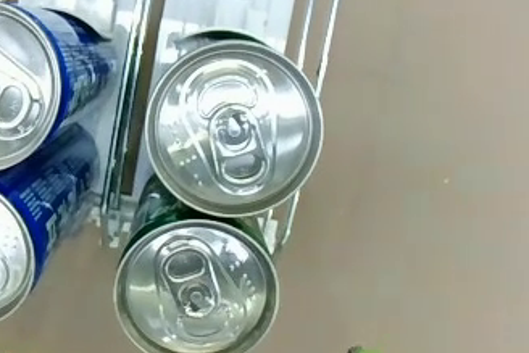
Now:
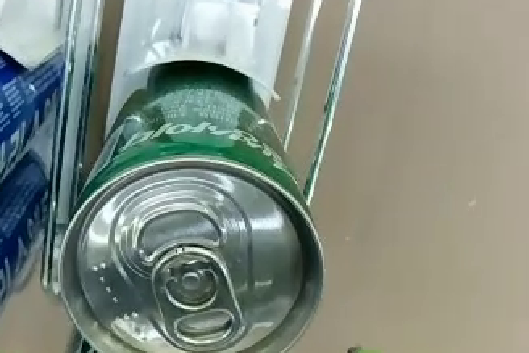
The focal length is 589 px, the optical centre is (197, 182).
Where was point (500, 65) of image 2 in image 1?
[461, 62]
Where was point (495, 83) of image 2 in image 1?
[458, 77]
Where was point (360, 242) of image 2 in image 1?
[354, 214]
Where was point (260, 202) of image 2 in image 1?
[279, 77]
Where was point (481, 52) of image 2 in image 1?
[444, 52]
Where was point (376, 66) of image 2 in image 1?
[360, 64]
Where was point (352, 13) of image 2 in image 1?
[339, 22]
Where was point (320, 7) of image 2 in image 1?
[314, 17]
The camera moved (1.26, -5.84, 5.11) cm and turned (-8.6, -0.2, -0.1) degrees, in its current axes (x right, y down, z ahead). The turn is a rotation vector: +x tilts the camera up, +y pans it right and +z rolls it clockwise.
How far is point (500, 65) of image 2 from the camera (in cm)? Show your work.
In image 1: (461, 62)
Lens distortion: too large to triangulate
Estimated depth ≈ 23.6 cm
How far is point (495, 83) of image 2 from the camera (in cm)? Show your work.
In image 1: (458, 77)
Lens distortion: too large to triangulate
Estimated depth ≈ 24.0 cm
